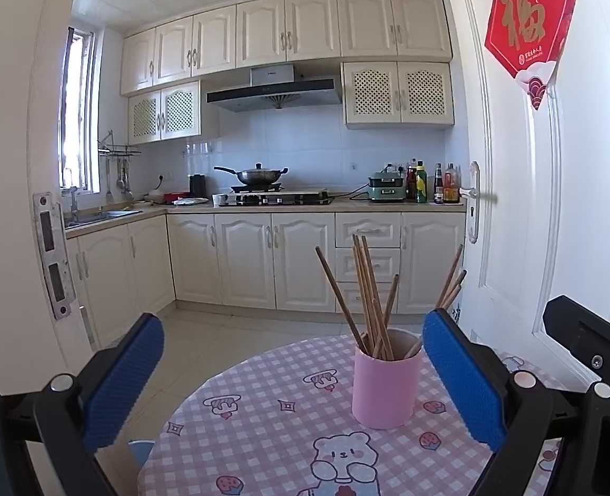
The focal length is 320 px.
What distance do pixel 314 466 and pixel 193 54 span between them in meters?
2.514

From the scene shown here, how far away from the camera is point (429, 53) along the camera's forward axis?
1.714 meters

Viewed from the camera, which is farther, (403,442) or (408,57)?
(408,57)

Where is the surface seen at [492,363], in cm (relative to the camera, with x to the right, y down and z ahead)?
(5.4, 3.4, 7.8)

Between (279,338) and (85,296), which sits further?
(279,338)

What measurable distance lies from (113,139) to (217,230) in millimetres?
1218

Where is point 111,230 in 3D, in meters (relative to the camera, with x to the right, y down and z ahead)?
(-1.097, -0.083, 1.615)

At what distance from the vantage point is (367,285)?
411 mm

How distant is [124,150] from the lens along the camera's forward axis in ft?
7.590

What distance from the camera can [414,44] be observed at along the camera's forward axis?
171.6 centimetres

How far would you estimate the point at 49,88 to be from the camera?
23.9 centimetres

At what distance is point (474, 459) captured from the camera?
26.9 cm

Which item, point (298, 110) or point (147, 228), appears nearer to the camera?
point (147, 228)

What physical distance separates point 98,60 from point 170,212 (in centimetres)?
141.0

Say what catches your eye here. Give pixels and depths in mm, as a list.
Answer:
- red decoration [529,23]: 442 mm
- pink checked cloth [271,492]: 260 mm
- wok [260,178]: 2215 mm
- pink cup [382,390]: 336 mm
- white open door [555,192]: 503 mm

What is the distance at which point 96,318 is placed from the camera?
1487mm

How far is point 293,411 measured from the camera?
393mm

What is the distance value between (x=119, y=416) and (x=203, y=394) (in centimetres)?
39.4
